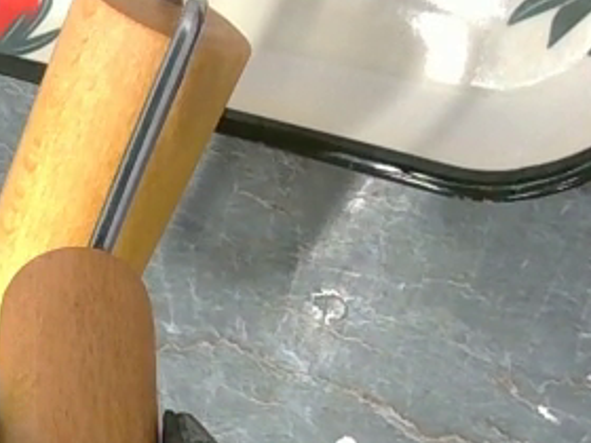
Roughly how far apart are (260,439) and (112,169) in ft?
0.384

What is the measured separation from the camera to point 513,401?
244mm

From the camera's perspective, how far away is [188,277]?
0.282m

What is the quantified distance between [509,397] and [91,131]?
127mm

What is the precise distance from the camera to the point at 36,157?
0.654 ft

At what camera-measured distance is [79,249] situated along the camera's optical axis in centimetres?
16.0

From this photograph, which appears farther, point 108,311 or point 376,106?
point 376,106

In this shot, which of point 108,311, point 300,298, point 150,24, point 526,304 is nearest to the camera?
point 108,311

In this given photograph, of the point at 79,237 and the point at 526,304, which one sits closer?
the point at 79,237

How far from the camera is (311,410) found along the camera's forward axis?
0.270m

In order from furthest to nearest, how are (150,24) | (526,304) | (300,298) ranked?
(300,298) > (526,304) > (150,24)

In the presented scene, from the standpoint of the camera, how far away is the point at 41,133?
199 mm

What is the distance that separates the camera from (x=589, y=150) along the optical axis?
0.218m

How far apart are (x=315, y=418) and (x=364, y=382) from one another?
1.9 cm

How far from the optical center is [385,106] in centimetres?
24.7

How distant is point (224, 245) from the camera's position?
27.5 centimetres

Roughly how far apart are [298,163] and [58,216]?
8.3 cm

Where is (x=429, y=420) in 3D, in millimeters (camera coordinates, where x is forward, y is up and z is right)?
(255, -54, 35)

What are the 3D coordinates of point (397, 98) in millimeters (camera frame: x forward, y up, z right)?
(245, 30, 24)

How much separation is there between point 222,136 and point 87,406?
0.444ft

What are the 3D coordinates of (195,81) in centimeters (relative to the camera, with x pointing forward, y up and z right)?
(19.7, 3.0, -2.2)

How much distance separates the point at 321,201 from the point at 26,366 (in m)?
0.137
